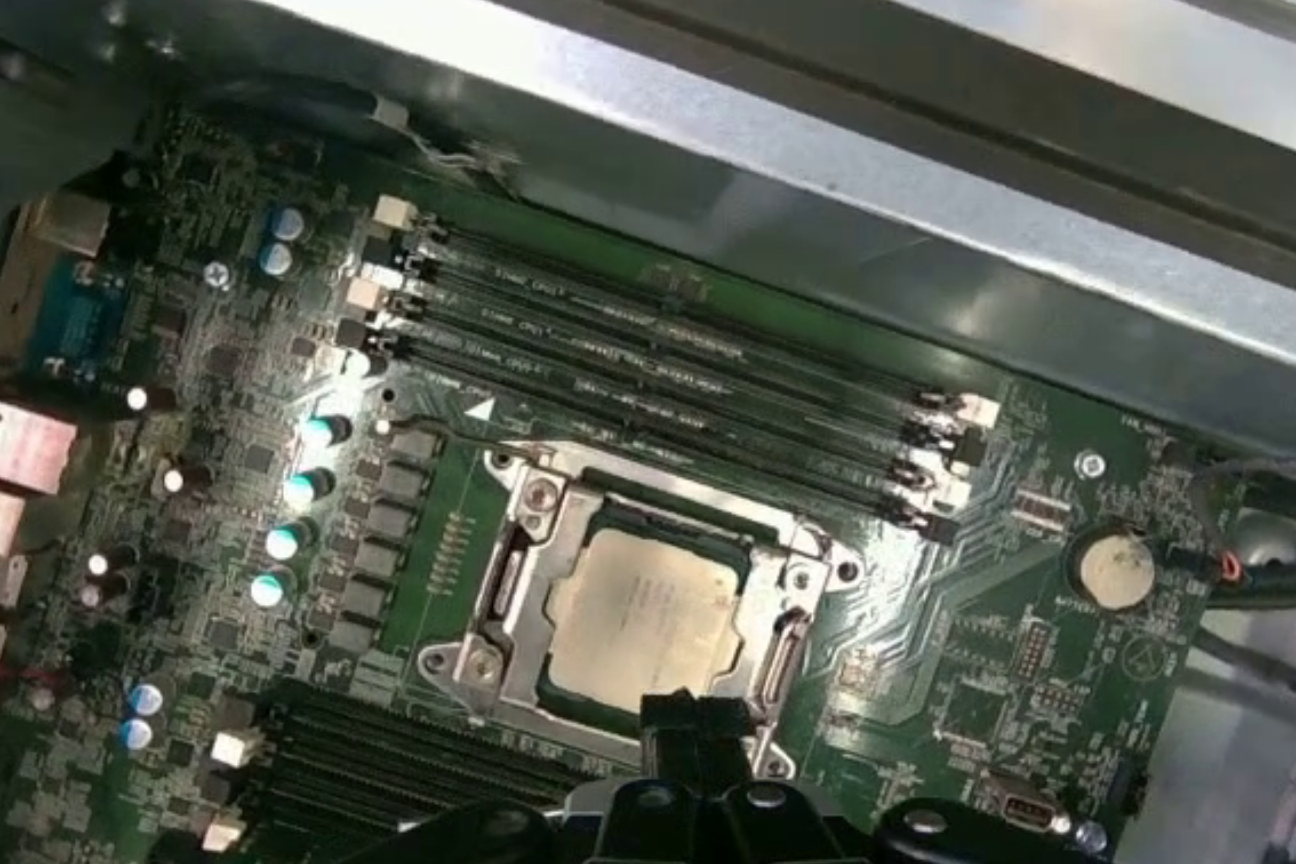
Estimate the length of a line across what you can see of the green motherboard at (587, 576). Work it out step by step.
Physical span ≈ 29.7 cm
Opposite edges: (41, 509), (1185, 650)
Span in the image = sqrt((1185 - 41)^2 + (650 - 509)^2) = 1153 px
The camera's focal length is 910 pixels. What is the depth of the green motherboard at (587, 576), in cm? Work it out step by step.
Distance from the camera = focal length * physical span / span in the image = 910 * 29.7 / 1153 = 23.4 cm
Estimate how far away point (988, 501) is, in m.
0.240
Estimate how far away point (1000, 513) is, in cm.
24.1
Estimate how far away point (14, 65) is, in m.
0.145
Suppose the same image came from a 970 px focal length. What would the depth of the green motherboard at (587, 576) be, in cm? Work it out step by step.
Distance from the camera = focal length * physical span / span in the image = 970 * 29.7 / 1153 = 25.0 cm
